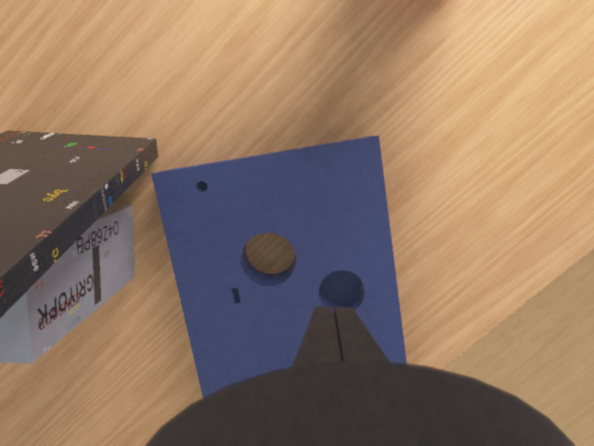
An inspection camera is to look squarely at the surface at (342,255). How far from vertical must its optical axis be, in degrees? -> 0 degrees
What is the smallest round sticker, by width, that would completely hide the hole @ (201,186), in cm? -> 0.9 cm
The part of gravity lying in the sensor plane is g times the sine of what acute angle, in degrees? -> 11 degrees
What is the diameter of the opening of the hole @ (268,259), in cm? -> 4.4 cm
